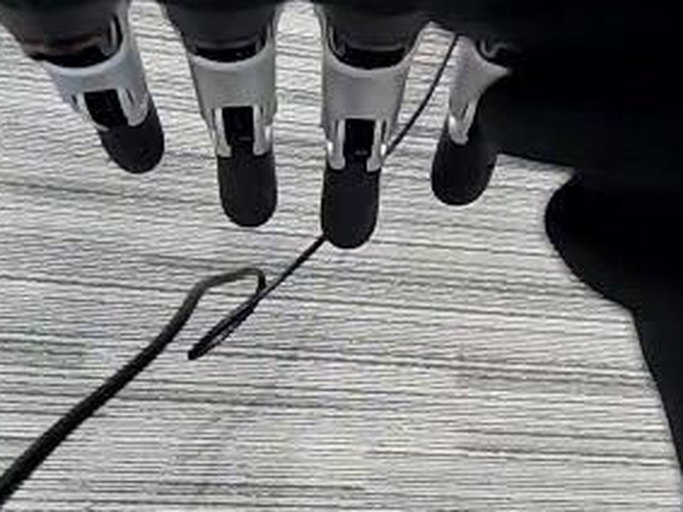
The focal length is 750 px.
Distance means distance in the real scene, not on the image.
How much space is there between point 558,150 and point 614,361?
0.70m

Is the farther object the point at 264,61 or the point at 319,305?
the point at 319,305

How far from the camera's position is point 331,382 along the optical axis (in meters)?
0.65

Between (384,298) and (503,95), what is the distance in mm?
609

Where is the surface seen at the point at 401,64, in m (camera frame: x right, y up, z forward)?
(0.011, 0.035, 0.139)

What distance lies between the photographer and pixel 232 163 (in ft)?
0.61

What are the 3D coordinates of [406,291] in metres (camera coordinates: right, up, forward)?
(0.060, -0.033, 0.691)

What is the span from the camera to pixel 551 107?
0.236 ft

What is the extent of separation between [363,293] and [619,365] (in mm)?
259

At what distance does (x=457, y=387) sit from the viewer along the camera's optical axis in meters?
0.67

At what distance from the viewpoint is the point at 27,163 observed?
25.46 inches

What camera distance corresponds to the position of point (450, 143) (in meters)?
0.17

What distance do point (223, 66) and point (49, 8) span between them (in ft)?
0.15

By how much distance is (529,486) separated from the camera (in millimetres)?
660

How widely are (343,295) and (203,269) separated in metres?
0.13

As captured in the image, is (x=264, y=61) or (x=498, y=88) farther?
(x=264, y=61)

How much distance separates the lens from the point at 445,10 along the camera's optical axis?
7.7cm

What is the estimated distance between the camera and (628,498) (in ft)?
2.22

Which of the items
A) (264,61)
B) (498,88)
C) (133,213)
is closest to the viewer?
(498,88)

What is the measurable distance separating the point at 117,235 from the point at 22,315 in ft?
0.33

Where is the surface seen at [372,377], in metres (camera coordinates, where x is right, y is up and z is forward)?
(0.028, -0.108, 0.659)

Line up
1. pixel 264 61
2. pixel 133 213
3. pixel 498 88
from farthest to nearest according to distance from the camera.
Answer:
pixel 133 213 > pixel 264 61 > pixel 498 88

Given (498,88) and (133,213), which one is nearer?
(498,88)
